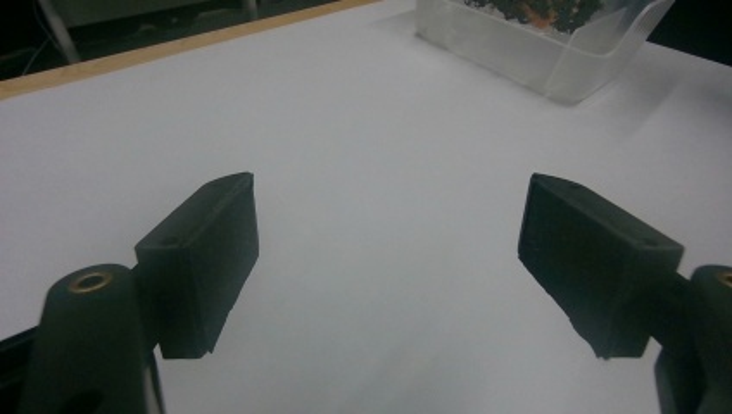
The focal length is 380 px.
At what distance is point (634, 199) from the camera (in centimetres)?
27.3

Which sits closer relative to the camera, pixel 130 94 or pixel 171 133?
pixel 171 133

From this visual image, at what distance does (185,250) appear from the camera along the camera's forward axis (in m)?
0.069

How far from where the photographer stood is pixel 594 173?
11.47 inches

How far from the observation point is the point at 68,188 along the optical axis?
0.759ft

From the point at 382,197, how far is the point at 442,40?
26.4cm

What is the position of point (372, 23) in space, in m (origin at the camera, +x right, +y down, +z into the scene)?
(0.008, -0.235, 0.475)

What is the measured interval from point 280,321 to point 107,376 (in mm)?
137

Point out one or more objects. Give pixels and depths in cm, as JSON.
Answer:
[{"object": "container", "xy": [553, 59], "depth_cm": 34.6}]

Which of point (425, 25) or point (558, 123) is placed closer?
point (558, 123)

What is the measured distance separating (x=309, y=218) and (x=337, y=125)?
106mm

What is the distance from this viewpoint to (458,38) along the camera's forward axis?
40.8 centimetres

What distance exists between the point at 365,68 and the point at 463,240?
0.234 metres

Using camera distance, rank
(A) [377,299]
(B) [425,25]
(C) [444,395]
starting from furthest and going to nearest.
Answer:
1. (B) [425,25]
2. (A) [377,299]
3. (C) [444,395]

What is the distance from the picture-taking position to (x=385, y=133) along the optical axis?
1.001ft

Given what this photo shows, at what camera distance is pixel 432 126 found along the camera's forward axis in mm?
318

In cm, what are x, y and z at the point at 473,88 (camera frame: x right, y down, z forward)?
(10.8, -11.8, 37.3)

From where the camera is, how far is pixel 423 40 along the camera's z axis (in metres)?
0.449
